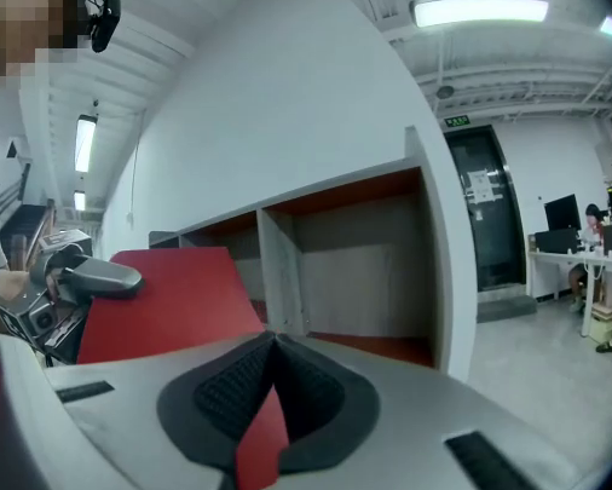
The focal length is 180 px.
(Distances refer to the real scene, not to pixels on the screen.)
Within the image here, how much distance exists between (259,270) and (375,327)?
1.000 ft

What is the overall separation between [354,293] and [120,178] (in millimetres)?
2933

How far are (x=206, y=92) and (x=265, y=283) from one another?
0.941 m

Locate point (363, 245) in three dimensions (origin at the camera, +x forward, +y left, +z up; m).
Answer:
(0.347, -0.110, 0.000)

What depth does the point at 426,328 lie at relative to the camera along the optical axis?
0.965 ft

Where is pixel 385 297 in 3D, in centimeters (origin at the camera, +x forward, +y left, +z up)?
(33.0, -14.9, -9.7)

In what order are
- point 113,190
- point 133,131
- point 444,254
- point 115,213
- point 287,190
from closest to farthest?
point 444,254 → point 287,190 → point 133,131 → point 115,213 → point 113,190

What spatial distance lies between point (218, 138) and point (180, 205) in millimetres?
350

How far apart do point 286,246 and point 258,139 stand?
1.144 feet

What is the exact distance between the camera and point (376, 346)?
11.52 inches

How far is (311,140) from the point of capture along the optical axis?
400 millimetres

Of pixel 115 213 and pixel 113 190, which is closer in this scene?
pixel 115 213

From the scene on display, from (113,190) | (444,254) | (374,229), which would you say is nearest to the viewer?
(444,254)

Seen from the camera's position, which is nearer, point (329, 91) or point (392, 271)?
point (392, 271)

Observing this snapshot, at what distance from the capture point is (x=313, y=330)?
0.396m

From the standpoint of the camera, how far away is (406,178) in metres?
0.240

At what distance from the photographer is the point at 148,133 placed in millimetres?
1030

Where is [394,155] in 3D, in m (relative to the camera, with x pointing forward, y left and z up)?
(0.323, -0.177, 0.171)

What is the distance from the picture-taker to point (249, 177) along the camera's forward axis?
49.2 cm

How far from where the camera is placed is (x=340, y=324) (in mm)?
369

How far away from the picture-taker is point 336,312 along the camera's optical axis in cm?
37.3

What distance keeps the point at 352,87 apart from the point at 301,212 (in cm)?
32.5

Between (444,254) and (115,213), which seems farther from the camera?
(115,213)
